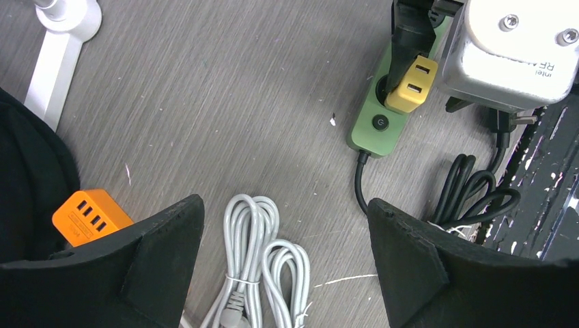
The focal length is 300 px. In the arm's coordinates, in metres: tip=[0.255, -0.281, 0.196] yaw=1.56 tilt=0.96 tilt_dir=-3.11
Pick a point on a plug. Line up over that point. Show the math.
Plug: pixel (411, 83)
Spot straight below the gripper: (297, 196)
Error right in the picture ≈ 0.100 m
Error up in the picture ≈ 0.096 m
Picture right, in the arm's axes = (cos(yaw), sin(yaw)) = (cos(1.56), sin(1.56)) = (0.011, 1.000)
Picture up, in the arm's axes = (-sin(yaw), cos(yaw)) = (-1.000, 0.011)
Move = error right · picture right + error up · picture up = 0.100 · (0.011, 1.000) + 0.096 · (-1.000, 0.011) = (-0.095, 0.101) m
Target = tip + move = (0.255, -0.281) + (-0.095, 0.101) = (0.160, -0.180) m
Length of the move = √((-0.095)² + 0.101²) = 0.139 m
Lined up before the move (within 0.02 m)? 0.139 ≥ 0.02, so no
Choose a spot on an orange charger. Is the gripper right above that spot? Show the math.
Orange charger: pixel (91, 215)
Spot straight below the gripper: (297, 196)
Error right in the picture ≈ -0.214 m
Error up in the picture ≈ -0.020 m
Picture right, in the arm's axes = (cos(yaw), sin(yaw)) = (cos(1.56), sin(1.56)) = (0.011, 1.000)
Picture up, in the arm's axes = (-sin(yaw), cos(yaw)) = (-1.000, 0.011)
Move = error right · picture right + error up · picture up = -0.214 · (0.011, 1.000) + (-0.020) · (-1.000, 0.011) = (0.018, -0.214) m
Target = tip + move = (0.255, -0.281) + (0.018, -0.214) = (0.273, -0.495) m
Length of the move = √(0.018² + (-0.214)²) = 0.215 m
Lined up (within 0.02 m)? 0.215 ≥ 0.02, so no
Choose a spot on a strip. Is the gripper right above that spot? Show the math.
Strip: pixel (377, 126)
Spot straight below the gripper: (297, 196)
Error right in the picture ≈ 0.081 m
Error up in the picture ≈ 0.070 m
Picture right, in the arm's axes = (cos(yaw), sin(yaw)) = (cos(1.56), sin(1.56)) = (0.011, 1.000)
Picture up, in the arm's axes = (-sin(yaw), cos(yaw)) = (-1.000, 0.011)
Move = error right · picture right + error up · picture up = 0.081 · (0.011, 1.000) + 0.070 · (-1.000, 0.011) = (-0.069, 0.082) m
Target = tip + move = (0.255, -0.281) + (-0.069, 0.082) = (0.186, -0.199) m
Length of the move = √((-0.069)² + 0.082²) = 0.107 m
Lined up (within 0.02 m)? 0.107 ≥ 0.02, so no
